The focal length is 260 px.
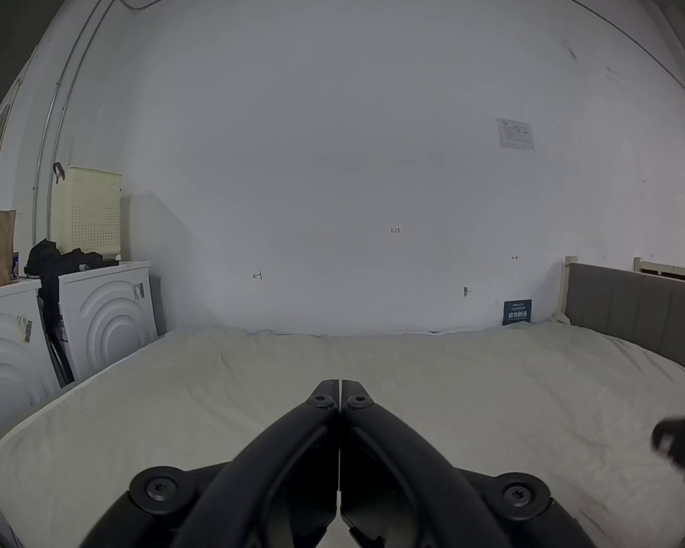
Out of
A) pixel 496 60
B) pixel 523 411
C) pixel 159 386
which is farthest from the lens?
pixel 496 60

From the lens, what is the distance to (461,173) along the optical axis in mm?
1066

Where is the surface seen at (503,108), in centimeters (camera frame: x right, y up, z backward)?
(83.2, 84.7, -99.6)

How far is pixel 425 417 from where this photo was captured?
0.535 metres

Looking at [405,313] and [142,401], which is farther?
[405,313]

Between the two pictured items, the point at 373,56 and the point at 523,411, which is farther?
the point at 373,56

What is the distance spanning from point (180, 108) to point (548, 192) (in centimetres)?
206.0

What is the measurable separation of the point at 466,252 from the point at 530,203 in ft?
1.477

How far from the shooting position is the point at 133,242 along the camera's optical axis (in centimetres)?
122.6

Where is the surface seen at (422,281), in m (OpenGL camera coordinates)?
(0.361, -0.034, -1.137)

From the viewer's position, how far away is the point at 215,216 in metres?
1.168

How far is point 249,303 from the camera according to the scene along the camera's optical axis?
120.6 cm

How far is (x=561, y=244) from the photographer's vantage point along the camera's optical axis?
1.062 metres

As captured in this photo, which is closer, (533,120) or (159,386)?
(159,386)

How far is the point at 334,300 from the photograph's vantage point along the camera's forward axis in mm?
1172

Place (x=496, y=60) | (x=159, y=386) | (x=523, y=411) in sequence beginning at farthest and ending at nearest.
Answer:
(x=496, y=60) > (x=159, y=386) > (x=523, y=411)

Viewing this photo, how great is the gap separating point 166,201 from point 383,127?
1.188 metres

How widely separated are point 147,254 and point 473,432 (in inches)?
65.32

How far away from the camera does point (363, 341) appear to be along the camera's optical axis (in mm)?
1037

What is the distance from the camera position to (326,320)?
1185 millimetres

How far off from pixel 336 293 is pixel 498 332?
0.762m

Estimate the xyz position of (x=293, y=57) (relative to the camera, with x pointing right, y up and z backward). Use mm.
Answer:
(-257, 1119, -1027)

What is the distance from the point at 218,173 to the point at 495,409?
1.438 metres
